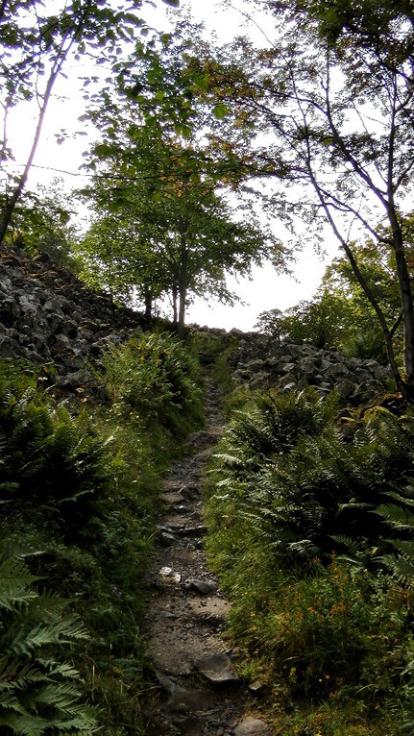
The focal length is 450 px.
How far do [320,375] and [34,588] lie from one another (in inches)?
401

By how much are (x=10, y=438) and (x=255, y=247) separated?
53.6 ft

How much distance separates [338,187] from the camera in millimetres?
8703

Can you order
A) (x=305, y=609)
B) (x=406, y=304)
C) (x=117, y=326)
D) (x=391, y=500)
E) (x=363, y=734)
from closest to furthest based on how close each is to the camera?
1. (x=363, y=734)
2. (x=305, y=609)
3. (x=391, y=500)
4. (x=406, y=304)
5. (x=117, y=326)

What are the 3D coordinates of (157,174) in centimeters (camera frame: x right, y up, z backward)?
(-48, 187, -433)

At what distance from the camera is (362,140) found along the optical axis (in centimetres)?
832

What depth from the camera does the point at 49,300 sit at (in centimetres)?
1225

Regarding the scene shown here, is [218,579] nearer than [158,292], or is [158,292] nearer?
[218,579]

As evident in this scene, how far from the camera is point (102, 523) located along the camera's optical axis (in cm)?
521

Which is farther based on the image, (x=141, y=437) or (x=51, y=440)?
(x=141, y=437)

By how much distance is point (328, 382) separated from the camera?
12000mm

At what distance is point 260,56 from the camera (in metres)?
8.31

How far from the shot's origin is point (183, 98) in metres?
3.74

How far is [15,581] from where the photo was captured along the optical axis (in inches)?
111

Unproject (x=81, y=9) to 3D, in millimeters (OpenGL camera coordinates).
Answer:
(-1035, 2951, -3695)

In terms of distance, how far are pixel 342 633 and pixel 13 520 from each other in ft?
10.4

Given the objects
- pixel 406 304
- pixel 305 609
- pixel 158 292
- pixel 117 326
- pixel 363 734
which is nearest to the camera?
pixel 363 734

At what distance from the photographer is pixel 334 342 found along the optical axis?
18094 millimetres

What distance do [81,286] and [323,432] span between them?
13823 mm

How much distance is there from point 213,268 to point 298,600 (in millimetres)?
18016

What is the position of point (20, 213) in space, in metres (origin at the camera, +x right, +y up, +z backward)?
(-1.57, 1.30, -3.79)

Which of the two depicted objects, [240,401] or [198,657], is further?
[240,401]

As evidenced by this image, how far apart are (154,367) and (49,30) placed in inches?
329
